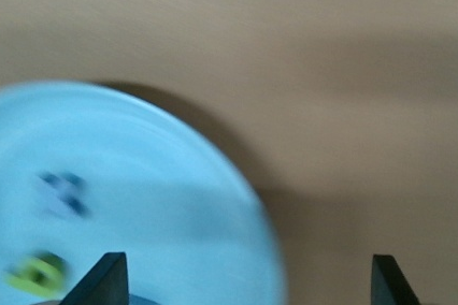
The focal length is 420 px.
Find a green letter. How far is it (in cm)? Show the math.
Location: (37, 273)
Opposite edges: (19, 266), (64, 281)
Span in the image = √((64 − 19)² + (281 − 266)²) = 47 px
Physical span ≈ 2.7 cm
Depth = focal length × physical span ÷ span in the image = 420 × 2.7 ÷ 47 = 24.1 cm
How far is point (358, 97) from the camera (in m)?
0.20
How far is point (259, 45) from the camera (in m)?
0.20
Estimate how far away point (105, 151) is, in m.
0.22
